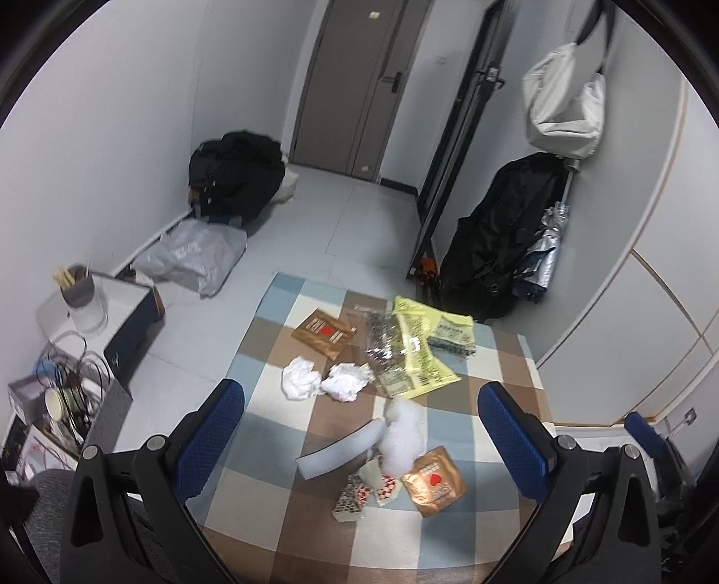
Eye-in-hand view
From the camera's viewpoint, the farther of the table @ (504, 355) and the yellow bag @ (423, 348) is the table.
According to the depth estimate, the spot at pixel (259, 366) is 11.1 inches from the camera.
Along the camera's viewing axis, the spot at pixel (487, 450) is 10.5 inches out.
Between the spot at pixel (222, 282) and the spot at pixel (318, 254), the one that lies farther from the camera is the spot at pixel (318, 254).
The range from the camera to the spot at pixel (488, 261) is 21.8 inches.
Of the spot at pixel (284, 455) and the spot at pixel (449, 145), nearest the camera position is the spot at pixel (284, 455).
